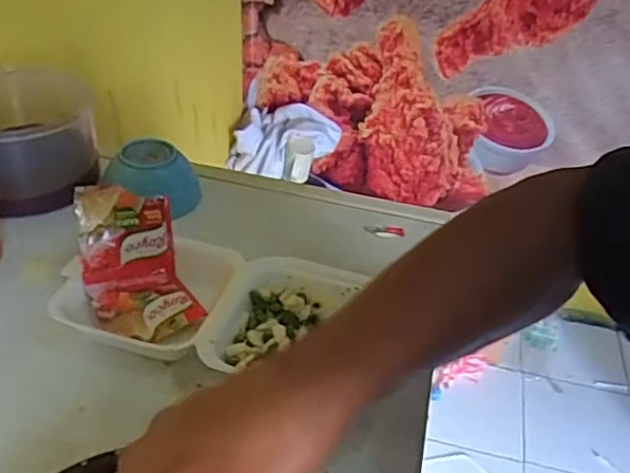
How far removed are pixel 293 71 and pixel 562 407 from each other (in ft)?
3.602

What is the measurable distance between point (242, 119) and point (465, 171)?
1.982 feet

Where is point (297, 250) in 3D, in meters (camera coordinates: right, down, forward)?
(-0.018, 0.014, 0.628)

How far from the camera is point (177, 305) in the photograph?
0.509 meters

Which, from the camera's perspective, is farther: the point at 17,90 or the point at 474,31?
the point at 474,31

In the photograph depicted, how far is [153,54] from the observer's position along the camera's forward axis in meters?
1.310

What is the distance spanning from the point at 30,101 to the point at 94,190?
0.224 meters

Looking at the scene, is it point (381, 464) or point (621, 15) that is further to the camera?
point (621, 15)

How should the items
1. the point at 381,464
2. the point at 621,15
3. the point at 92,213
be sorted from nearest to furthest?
the point at 381,464
the point at 92,213
the point at 621,15

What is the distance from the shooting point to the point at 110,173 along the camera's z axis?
63.1cm

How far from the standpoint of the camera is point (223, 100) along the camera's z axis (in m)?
1.502

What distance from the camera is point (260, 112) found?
64.52 inches

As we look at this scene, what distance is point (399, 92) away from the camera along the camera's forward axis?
5.245 ft

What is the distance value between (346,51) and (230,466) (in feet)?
4.704

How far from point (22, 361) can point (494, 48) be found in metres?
1.319

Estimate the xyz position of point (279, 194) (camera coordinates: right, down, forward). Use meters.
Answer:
(-0.038, -0.045, 0.678)

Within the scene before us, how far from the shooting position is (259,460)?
250 mm

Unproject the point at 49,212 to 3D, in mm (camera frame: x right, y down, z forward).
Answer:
(-255, -23, 608)

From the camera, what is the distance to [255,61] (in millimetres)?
1609

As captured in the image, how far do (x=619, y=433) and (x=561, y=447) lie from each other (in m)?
0.171

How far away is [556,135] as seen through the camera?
63.59 inches

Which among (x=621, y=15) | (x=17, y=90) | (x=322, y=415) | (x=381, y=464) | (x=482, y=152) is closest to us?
(x=322, y=415)

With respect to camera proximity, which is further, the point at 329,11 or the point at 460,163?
the point at 460,163
